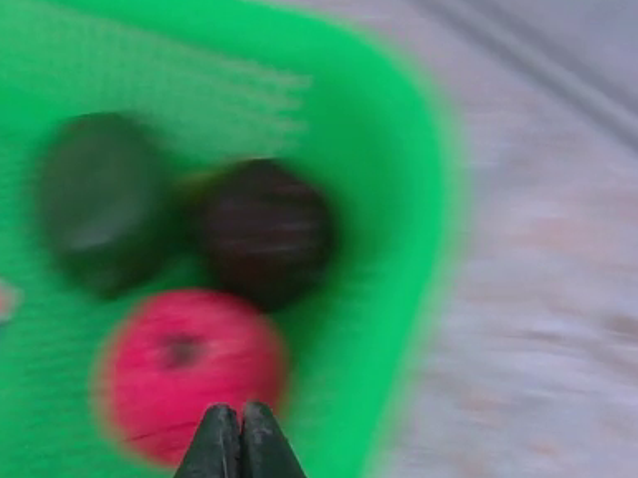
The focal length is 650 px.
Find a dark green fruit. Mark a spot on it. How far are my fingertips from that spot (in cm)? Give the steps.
Where the fingertips would meet: pixel (240, 441), depth ≈ 9.5 cm
Dark green fruit: pixel (108, 207), depth ≈ 23.9 cm
Ahead = object depth - fingertip depth = 23.9 - 9.5 = 14.4 cm
Right of the fingertips ≈ -4.5 cm
Down from the fingertips ≈ -3.4 cm
Straight-line distance = √(ahead² + right² + down²) = √(14.4² + (-4.5)² + (-3.4)²) = 15.5 cm
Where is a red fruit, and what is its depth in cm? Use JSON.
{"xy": [192, 351], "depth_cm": 21.2}
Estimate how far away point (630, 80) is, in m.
0.333
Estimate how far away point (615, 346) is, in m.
0.256
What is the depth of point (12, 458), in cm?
26.4
